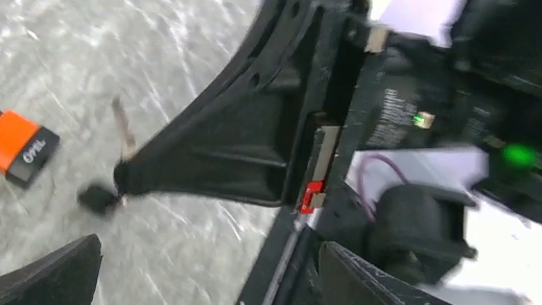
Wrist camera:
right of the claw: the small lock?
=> no
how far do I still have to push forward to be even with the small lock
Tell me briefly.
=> Approx. 12.8cm.
